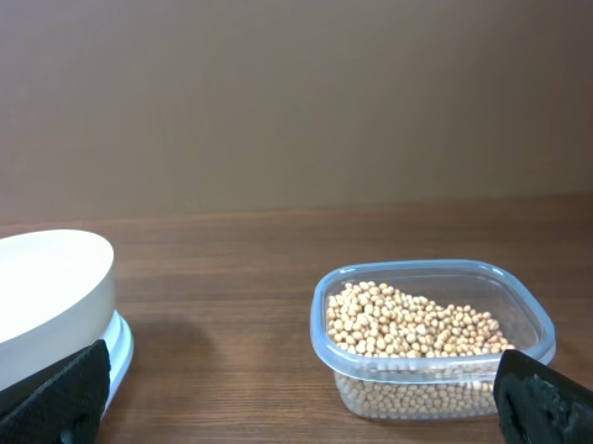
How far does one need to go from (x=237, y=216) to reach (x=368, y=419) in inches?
15.65

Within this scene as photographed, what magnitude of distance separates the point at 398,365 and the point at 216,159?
0.45 meters

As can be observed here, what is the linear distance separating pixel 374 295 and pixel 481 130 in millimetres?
380

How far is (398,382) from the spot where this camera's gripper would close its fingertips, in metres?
0.17

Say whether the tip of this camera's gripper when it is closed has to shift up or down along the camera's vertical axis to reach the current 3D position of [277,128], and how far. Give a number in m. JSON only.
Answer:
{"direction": "up", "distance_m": 0.170}

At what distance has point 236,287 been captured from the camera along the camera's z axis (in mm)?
452

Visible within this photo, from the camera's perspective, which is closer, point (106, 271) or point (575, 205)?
point (106, 271)

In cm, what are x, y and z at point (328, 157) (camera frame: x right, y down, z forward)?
(4.7, -9.7, 60.0)

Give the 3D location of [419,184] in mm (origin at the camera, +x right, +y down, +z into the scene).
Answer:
(190, -58, 616)

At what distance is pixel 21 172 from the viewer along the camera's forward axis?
2.051ft

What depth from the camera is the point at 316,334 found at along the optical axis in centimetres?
26.9

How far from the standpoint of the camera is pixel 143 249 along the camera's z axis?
1.813 feet

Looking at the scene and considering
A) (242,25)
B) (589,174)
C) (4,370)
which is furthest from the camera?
(589,174)

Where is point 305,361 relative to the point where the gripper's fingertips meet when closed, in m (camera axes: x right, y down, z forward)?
(0.007, 0.086, 0.249)

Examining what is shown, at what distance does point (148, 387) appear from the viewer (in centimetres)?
33.1

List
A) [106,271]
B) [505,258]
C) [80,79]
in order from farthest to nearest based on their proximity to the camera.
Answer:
[80,79] → [505,258] → [106,271]

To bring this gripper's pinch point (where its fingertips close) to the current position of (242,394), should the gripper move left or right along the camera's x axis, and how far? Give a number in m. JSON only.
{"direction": "left", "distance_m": 0.044}

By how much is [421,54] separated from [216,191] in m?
0.36

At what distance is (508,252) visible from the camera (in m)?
0.48

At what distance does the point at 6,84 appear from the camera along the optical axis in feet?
1.86

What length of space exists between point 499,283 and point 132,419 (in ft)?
0.99

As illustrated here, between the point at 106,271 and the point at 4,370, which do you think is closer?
the point at 4,370

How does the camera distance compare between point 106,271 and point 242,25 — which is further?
point 242,25

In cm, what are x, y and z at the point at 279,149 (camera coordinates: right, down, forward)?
(-2.4, -10.7, 59.7)

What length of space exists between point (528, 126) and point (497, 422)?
45.0 cm

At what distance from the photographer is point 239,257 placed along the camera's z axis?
0.51 meters

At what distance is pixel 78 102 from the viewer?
0.57 meters
